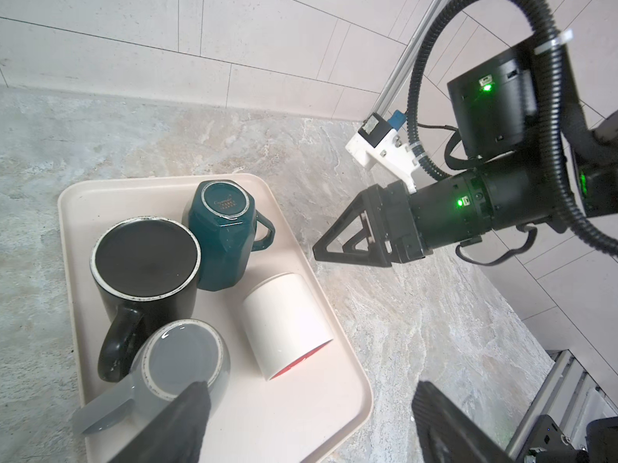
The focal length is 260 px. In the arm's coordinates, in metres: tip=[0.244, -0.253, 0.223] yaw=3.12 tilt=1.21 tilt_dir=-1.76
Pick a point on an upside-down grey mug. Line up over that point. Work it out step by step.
Upside-down grey mug: pixel (180, 359)
Where the gripper would land: (225, 443)
Offset right in the image ≈ -0.053 m
Offset up in the image ≈ 0.034 m
Image right, in the arm's axes = (cos(yaw), sin(yaw)) = (cos(3.12), sin(3.12)) = (-1.000, 0.022)
Image up, in the arm's axes = (-sin(yaw), cos(yaw)) = (-0.022, -1.000)
Move = offset right × image right + offset up × image up = -0.053 × (-1.000, 0.022) + 0.034 × (-0.022, -1.000) = (0.052, -0.035) m
New position = tip + move = (0.244, -0.253) + (0.052, -0.035) = (0.296, -0.288) m
Length of the move = √(0.052² + (-0.035)²) = 0.063 m
Lined up already (within 0.02 m)? 0.063 ≥ 0.02, so no
